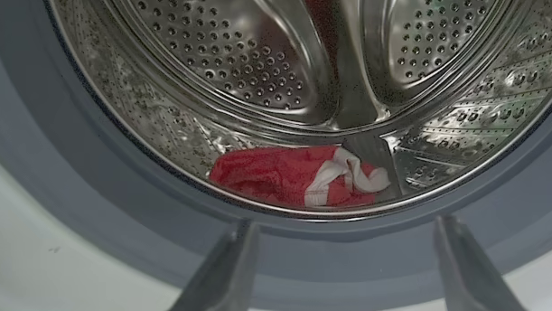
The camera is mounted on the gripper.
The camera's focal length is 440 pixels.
What's the depth to the grey gasket at (x=7, y=118) (meters)?
0.211
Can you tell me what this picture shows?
A robot's gripper is in front of an open front-loading washing machine with a red and white piece of fabric lying at the bottom of its metal drum.
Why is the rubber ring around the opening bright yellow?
It isn't yellow; it's grey.
In this picture, how far from the camera is the spot at (x=383, y=238) (meters)?
0.298
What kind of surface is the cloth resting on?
A shiny perforated metal drum.
What's the camera depth reading for the spot at (x=26, y=70) (meters)?
0.218
